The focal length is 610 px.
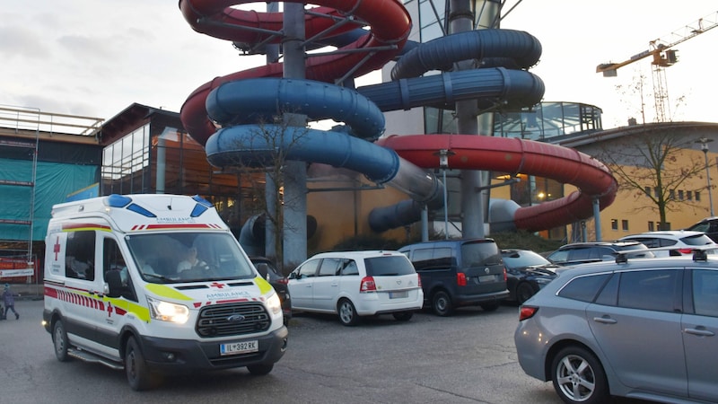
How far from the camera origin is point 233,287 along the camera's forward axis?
782 centimetres

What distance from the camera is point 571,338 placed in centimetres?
627

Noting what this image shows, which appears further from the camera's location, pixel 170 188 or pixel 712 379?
pixel 170 188

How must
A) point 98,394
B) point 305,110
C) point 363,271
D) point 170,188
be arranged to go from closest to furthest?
point 98,394, point 363,271, point 305,110, point 170,188

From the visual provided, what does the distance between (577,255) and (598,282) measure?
11447 mm

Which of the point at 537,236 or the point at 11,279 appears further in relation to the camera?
the point at 537,236

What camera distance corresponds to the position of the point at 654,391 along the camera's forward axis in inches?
221

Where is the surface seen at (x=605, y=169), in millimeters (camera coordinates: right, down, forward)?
(12133, -1613, 29812)

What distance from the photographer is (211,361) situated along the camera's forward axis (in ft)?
23.8

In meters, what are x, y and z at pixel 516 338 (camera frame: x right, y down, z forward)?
(1.81, 1.56, 6.96)

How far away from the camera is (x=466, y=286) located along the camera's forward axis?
1483 centimetres

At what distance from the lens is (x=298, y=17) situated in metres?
24.2

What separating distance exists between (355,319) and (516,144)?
50.0 feet

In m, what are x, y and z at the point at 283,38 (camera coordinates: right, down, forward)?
(-3.05, -6.58, 24.33)

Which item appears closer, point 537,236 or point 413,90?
point 413,90

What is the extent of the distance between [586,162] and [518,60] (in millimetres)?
5847

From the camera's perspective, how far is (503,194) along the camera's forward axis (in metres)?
45.1

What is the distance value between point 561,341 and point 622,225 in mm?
47620

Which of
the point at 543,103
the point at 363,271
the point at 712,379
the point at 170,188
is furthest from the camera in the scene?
the point at 543,103

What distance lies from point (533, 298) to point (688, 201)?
173 ft

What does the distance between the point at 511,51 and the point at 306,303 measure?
17608 mm

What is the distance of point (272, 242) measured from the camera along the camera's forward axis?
25.7m

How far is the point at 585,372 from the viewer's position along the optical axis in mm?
6219
